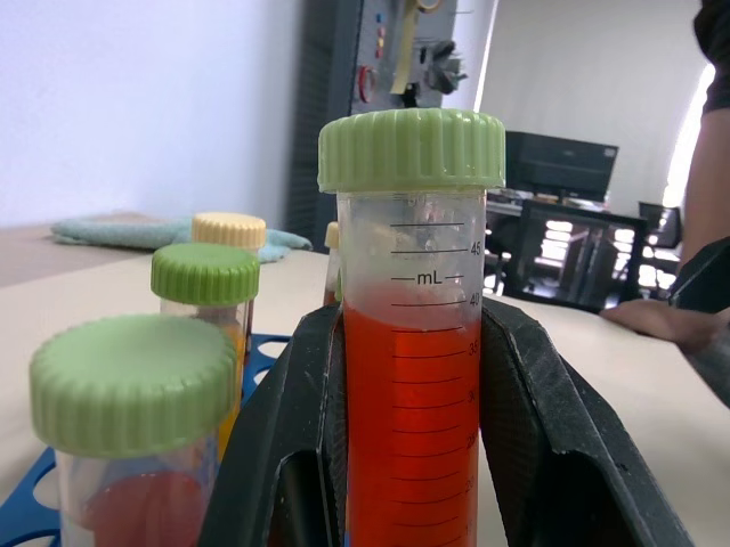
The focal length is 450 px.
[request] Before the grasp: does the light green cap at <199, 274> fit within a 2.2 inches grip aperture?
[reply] yes
